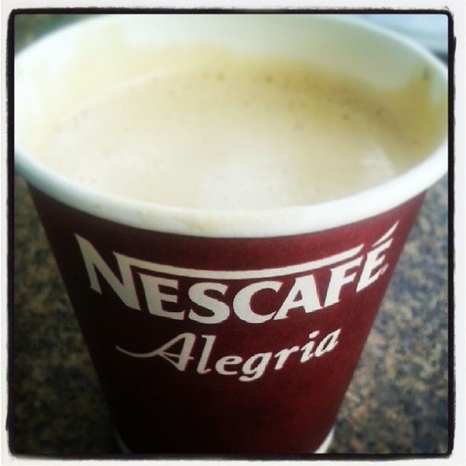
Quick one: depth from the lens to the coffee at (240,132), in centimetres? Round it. 21
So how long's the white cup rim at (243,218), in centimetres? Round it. 7
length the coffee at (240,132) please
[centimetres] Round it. 8
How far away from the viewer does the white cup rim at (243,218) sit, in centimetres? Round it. 16
